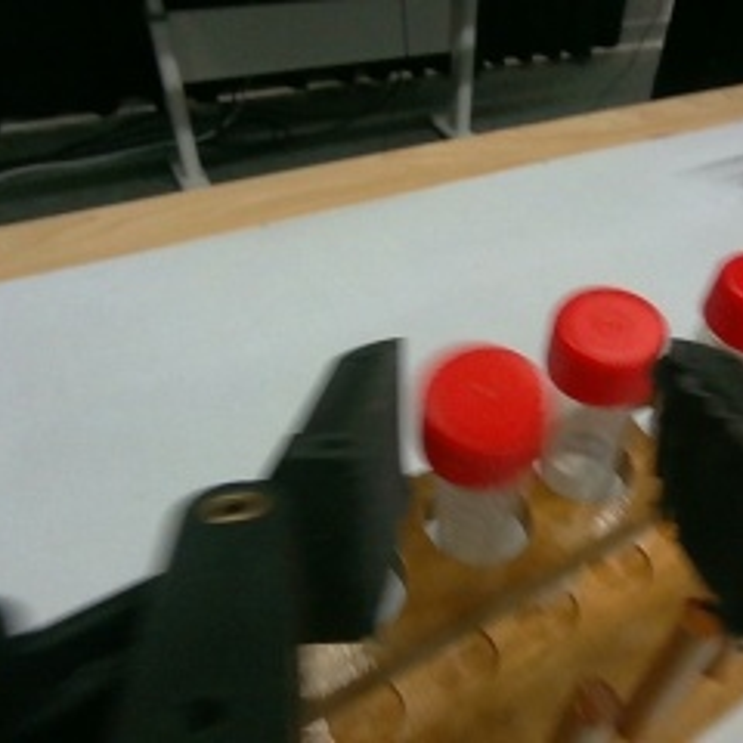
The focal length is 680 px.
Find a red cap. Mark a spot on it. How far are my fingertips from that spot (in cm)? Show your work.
Where the fingertips would meet: pixel (528, 417), depth ≈ 11.4 cm
Red cap: pixel (608, 329), depth ≈ 11.6 cm
Ahead = object depth - fingertip depth = 11.6 - 11.4 = 0.2 cm
Right of the fingertips ≈ 1.4 cm
Down from the fingertips ≈ -1.5 cm
Distance = √(ahead² + right² + down²) = √(0.2² + 1.4² + (-1.5)²) = 2.1 cm
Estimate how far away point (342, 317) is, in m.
0.327
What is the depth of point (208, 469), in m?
0.254
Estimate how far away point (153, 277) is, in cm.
33.9
